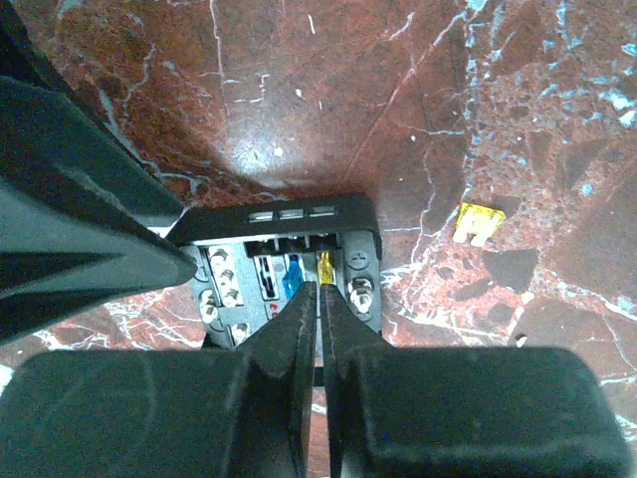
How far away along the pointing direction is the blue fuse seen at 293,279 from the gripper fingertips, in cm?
0.7 cm more.
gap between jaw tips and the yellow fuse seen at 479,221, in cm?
I estimate 8.2 cm.
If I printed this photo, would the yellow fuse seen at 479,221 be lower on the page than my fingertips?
No.
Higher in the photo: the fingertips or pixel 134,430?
The fingertips are higher in the photo.
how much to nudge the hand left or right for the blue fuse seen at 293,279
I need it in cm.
I'd say 0.6 cm left.
